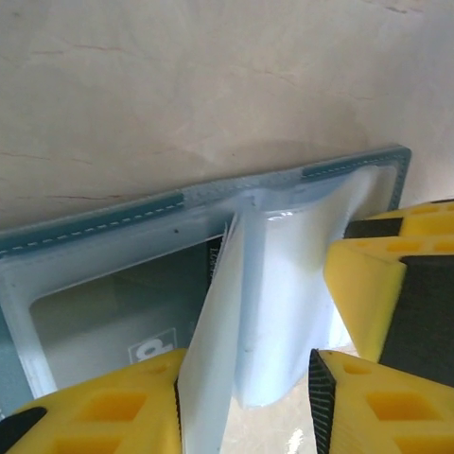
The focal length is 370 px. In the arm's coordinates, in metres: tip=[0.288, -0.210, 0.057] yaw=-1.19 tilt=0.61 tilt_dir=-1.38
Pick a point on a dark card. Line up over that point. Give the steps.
Dark card: at (116, 317)
Spot straight below the gripper: (221, 326)
Gap right in the image: about -0.023 m
Gap up in the image: about 0.006 m
Image right, in the arm's axes = (cos(yaw), sin(yaw)) = (cos(-1.19), sin(-1.19)) = (0.372, -0.928)
Image up, in the arm's axes = (-sin(yaw), cos(yaw)) = (0.928, 0.372)
Move = gap right * image right + gap up * image up = -0.023 * (0.372, -0.928) + 0.006 * (0.928, 0.372) = (-0.003, 0.024) m
New position = tip + move = (0.288, -0.210) + (-0.003, 0.024) = (0.285, -0.186) m
Length of the move = sqrt((-0.003)^2 + 0.024^2) = 0.024 m
Lined up before moving (within 0.02 m)? 0.024 >= 0.02, so no
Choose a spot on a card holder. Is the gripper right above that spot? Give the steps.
Card holder: at (69, 241)
Spot straight below the gripper: (221, 326)
Gap right in the image: about -0.029 m
Gap up in the image: about 0.031 m
Image right, in the arm's axes = (cos(yaw), sin(yaw)) = (cos(-1.19), sin(-1.19)) = (0.372, -0.928)
Image up, in the arm's axes = (-sin(yaw), cos(yaw)) = (0.928, 0.372)
Move = gap right * image right + gap up * image up = -0.029 * (0.372, -0.928) + 0.031 * (0.928, 0.372) = (0.018, 0.038) m
New position = tip + move = (0.288, -0.210) + (0.018, 0.038) = (0.306, -0.172) m
Length of the move = sqrt(0.018^2 + 0.038^2) = 0.042 m
Lined up (within 0.02 m)? 0.042 >= 0.02, so no
